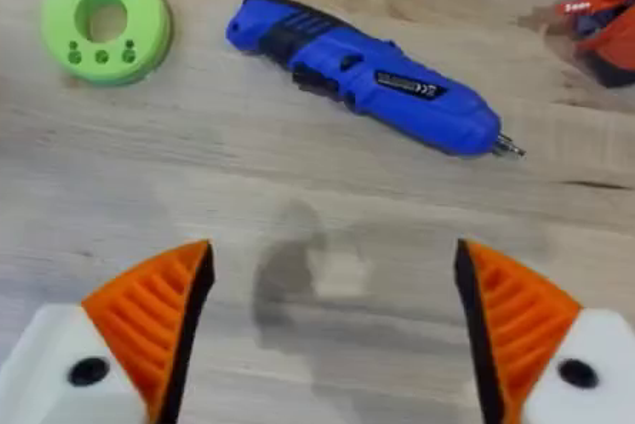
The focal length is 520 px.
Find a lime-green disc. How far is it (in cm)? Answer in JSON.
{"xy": [113, 62], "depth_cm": 37.2}
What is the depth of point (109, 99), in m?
0.392
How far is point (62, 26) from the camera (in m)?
0.373
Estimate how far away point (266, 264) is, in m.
0.393
